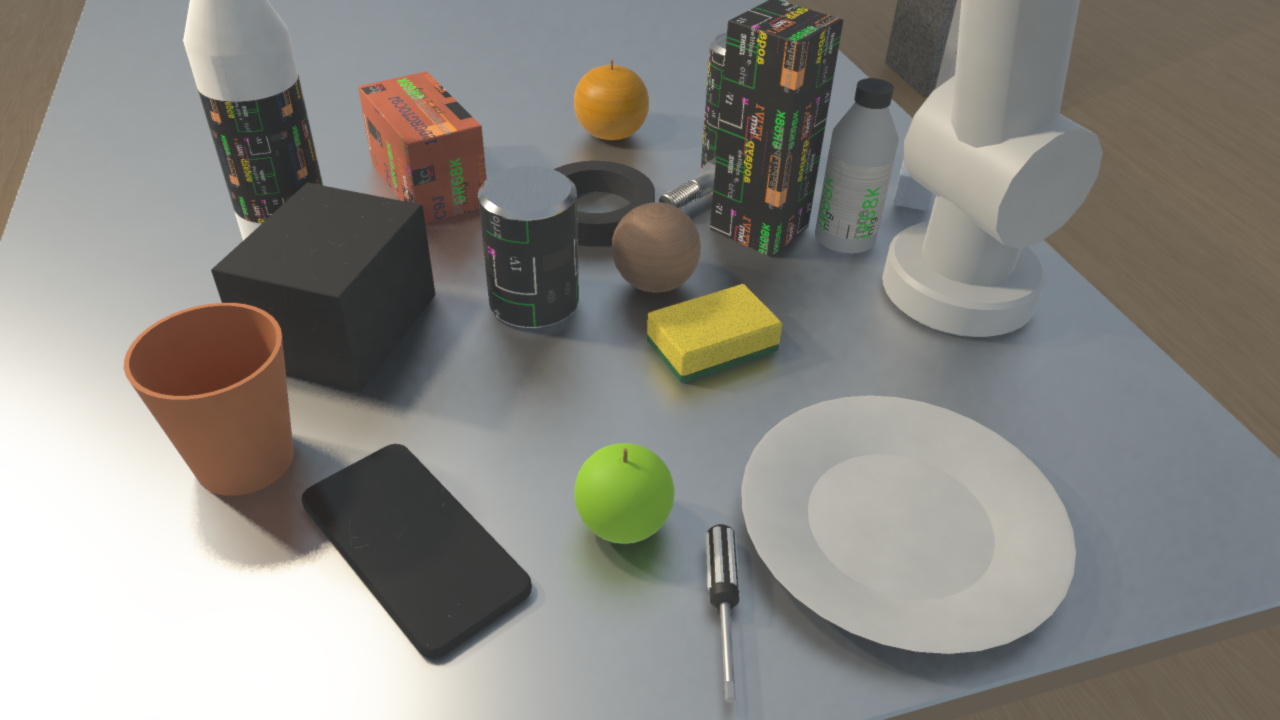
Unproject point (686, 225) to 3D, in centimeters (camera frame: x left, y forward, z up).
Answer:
(-3.7, 76.3, 10.8)

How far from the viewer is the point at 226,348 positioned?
0.631 meters

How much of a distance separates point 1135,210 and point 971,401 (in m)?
1.792

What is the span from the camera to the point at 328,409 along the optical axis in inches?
27.06

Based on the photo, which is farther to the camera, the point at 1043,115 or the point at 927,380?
the point at 927,380

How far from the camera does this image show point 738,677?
0.535m

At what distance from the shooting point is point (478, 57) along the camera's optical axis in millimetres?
1144

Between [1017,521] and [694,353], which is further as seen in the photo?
[694,353]

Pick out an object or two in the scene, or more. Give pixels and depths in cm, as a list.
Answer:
- ball (656, 247): 75.0 cm
- phone (416, 549): 58.6 cm

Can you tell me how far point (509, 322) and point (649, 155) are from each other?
30.6 centimetres

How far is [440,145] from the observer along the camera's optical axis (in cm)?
83.1

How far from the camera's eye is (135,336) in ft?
2.436

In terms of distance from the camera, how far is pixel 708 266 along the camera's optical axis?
0.832m

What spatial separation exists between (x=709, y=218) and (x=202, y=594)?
21.04 inches

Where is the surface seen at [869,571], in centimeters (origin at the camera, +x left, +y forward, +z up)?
(-14.2, 58.7, -13.1)

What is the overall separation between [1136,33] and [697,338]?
9.643 ft

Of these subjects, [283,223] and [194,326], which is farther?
[283,223]

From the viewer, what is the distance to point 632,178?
894 millimetres
